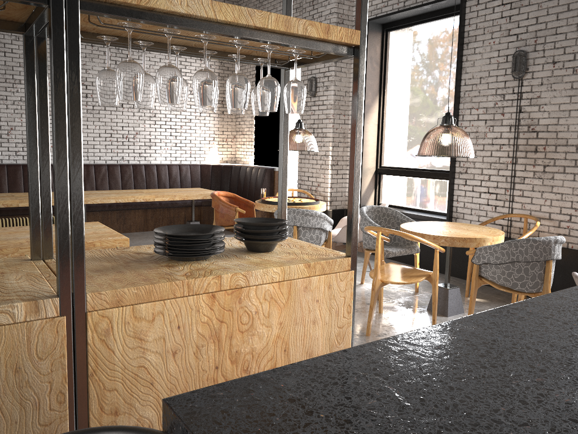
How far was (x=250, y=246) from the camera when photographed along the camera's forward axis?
231 centimetres

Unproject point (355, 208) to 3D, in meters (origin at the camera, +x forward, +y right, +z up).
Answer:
(2.25, 0.30, -0.01)

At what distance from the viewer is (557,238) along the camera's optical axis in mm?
3792

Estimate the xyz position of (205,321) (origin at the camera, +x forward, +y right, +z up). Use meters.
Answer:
(1.88, -0.31, -0.43)

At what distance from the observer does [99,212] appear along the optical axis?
323 inches

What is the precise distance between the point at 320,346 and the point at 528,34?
4.55 metres

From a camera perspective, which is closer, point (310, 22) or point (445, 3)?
point (310, 22)

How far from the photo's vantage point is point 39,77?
6.52 feet

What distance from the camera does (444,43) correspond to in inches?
255

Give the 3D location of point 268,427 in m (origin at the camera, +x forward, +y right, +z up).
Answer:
(0.81, -0.03, -0.36)

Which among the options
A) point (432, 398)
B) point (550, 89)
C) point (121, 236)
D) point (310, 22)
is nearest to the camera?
point (432, 398)

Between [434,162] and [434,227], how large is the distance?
2.16 m

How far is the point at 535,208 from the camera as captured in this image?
527 centimetres

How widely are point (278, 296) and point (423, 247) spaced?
15.7 ft

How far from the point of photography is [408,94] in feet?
23.0

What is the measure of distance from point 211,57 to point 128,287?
1150 mm

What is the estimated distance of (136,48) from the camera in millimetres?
2166

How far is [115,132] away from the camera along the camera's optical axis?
9162 millimetres

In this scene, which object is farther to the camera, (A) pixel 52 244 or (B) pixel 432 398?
(A) pixel 52 244

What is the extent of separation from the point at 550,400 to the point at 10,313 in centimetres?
144

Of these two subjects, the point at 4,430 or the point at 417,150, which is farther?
the point at 417,150

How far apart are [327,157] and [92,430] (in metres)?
6.81

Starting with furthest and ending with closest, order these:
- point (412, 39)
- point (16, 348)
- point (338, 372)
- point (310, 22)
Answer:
point (412, 39)
point (310, 22)
point (16, 348)
point (338, 372)
